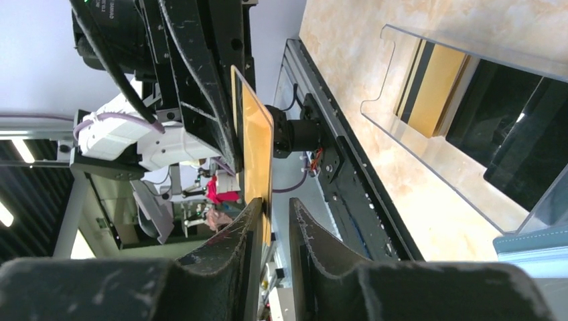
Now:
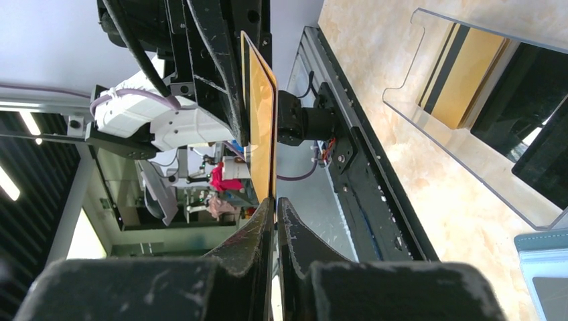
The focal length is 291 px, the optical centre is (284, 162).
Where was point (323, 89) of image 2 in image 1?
[308, 100]
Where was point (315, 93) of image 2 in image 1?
[300, 105]
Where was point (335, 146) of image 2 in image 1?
[323, 156]
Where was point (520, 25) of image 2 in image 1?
[482, 37]
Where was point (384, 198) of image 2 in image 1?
[372, 206]
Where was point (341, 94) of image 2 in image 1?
[326, 104]
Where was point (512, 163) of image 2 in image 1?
[484, 169]
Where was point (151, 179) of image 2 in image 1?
[143, 198]
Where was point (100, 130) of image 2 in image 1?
[84, 154]
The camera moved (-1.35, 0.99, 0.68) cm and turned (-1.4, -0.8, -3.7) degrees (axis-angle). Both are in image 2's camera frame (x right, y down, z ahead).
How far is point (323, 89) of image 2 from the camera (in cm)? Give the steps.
In image 1: (308, 100)
Lens distortion: small
With the camera's turn undone = (308, 100) rotated by (1.4, 0.8, 3.7) degrees = (316, 94)
Shift in x = 316 - 323 = -7 px, too small to triangulate
Estimated depth ≈ 60.1 cm
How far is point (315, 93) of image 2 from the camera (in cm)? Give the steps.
In image 1: (300, 105)
Lens distortion: small
With the camera's turn undone = (300, 105) rotated by (1.4, 0.8, 3.7) degrees = (308, 99)
Shift in x = 308 - 315 = -7 px, too small to triangulate
Estimated depth ≈ 64.2 cm
